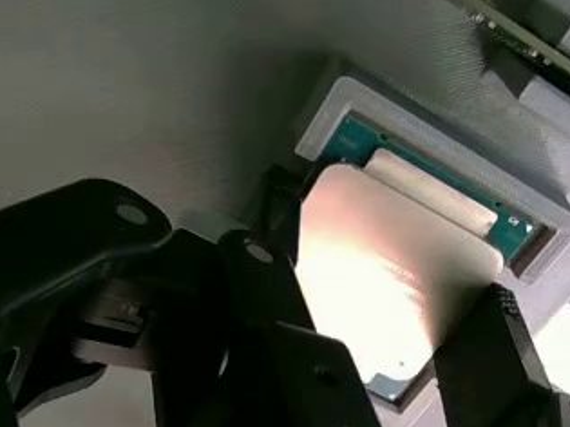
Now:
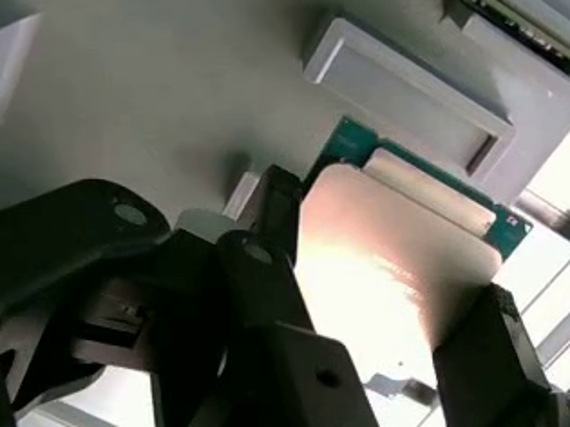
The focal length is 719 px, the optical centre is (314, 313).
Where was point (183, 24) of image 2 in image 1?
[135, 79]
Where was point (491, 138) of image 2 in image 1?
[545, 229]
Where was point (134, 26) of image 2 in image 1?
[71, 81]
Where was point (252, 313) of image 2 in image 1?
on the gripper
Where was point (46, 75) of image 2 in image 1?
out of view
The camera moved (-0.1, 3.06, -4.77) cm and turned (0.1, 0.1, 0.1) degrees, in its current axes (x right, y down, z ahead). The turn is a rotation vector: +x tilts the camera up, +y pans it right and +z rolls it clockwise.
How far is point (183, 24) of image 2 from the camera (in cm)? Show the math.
Same point in image 1: (135, 79)
Lens distortion: small
Without the rotation = (135, 79) rotated by (-0.1, -0.1, -0.1) degrees = (133, 81)
Shift in y = 81 - 24 = 57 px
Pixels from centre = 81 - 313 = -232 px
Depth = (focal length * move down - pixels from centre * move ahead) / shift = (719 * 3.06 - (-232) * (-4.77)) / 57 = (2200.14 - 1106.64) / 57 = 1093.5 / 57 = 19.2 cm
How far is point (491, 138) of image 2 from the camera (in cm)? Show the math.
Same point in image 1: (545, 229)
Lens distortion: small
Without the rotation = (545, 229) rotated by (-0.1, -0.1, -0.1) degrees = (543, 230)
Shift in y = 230 - 138 = 92 px
Pixels from centre = 230 - 313 = -83 px
Depth = (focal length * move down - pixels from centre * move ahead) / shift = (719 * 3.06 - (-83) * (-4.77)) / 92 = (2200.14 - 395.91) / 92 = 1804.23 / 92 = 19.6 cm
